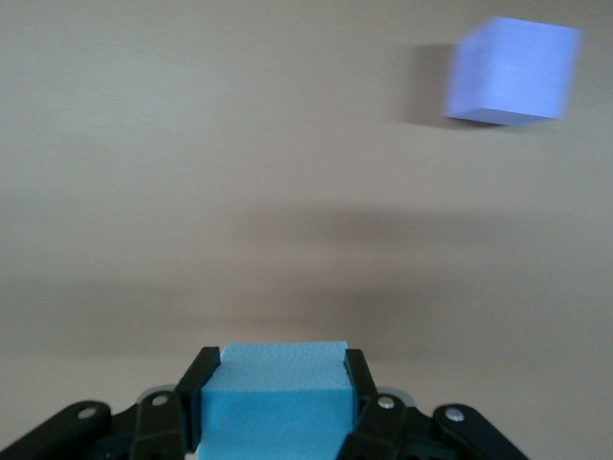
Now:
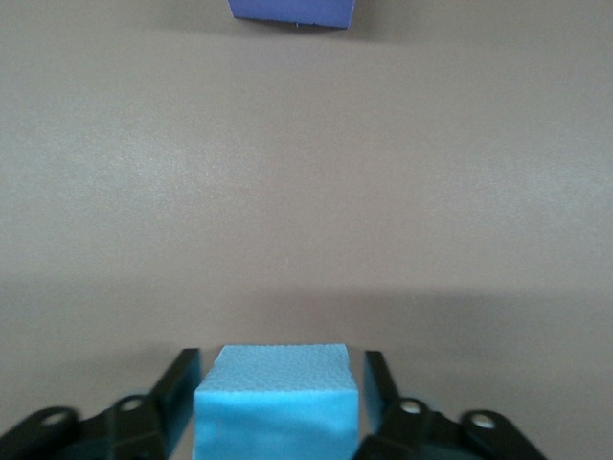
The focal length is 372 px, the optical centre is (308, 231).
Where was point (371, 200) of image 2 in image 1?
[505, 221]
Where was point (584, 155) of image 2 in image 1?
out of view
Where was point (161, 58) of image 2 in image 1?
[399, 139]
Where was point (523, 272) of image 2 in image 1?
[577, 258]
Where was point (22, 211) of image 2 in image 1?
[319, 227]
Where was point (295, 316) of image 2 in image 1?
[460, 281]
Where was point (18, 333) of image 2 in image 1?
[317, 291]
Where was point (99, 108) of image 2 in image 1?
[363, 168]
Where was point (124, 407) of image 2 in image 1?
on the gripper
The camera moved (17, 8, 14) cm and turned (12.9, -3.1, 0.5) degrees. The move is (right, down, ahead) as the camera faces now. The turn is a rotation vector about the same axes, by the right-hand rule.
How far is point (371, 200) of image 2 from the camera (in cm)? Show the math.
Same point in image 1: (505, 221)
Lens distortion: small
With the camera's turn undone = (505, 221) rotated by (-12.9, 3.1, -0.5) degrees = (536, 305)
Shift in x = 536 - 371 = 165 px
Pixels from centre = 536 - 308 = 228 px
Depth = (focal length * move right - pixels from centre * move ahead) / shift = (372 * 17 - 228 * 14) / 165 = (6324 - 3192) / 165 = 3132 / 165 = 19.0 cm
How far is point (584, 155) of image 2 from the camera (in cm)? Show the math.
Same point in image 1: out of view, so can't triangulate
Depth by eye ~ 18.9 cm
